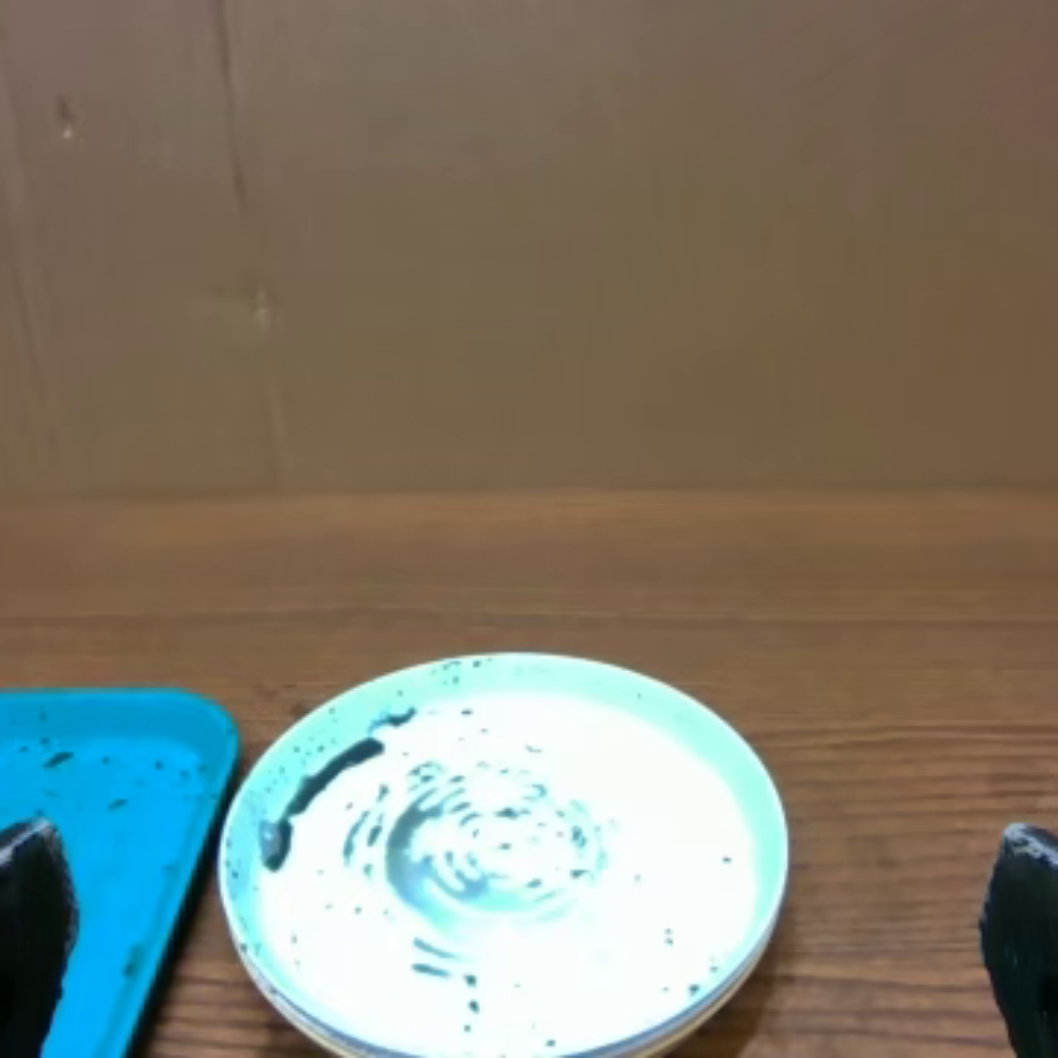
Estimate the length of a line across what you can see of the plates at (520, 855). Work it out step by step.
Physical span ≈ 18.0 cm
Opposite edges: (221, 855), (789, 855)
Span in pixels = 789 - 221 = 568 px
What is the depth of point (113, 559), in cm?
54.8
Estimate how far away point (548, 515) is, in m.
0.585
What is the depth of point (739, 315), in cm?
56.7
